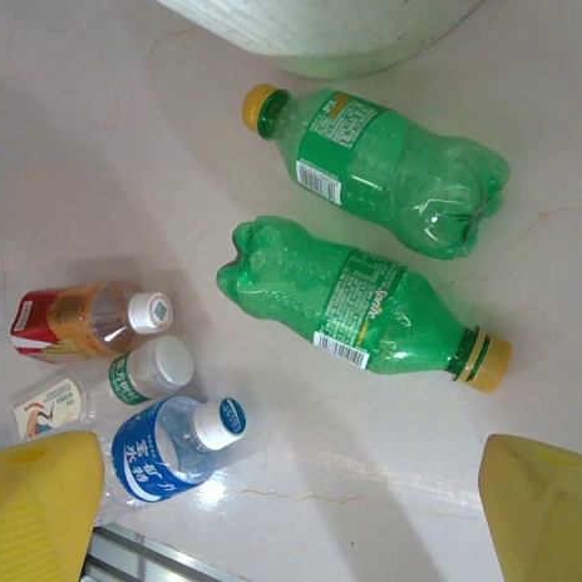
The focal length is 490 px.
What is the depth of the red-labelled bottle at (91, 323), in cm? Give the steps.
True size ≈ 5.4 cm
Edge pixels: (87, 285), (95, 357)
Apparent size = √((95 - 87)² + (357 - 285)²) = 72 px
Depth = focal length × true size / apparent size = 490 × 5.4 / 72 = 36.8 cm
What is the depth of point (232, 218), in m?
0.361
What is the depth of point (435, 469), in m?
0.287
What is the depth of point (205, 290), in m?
0.373
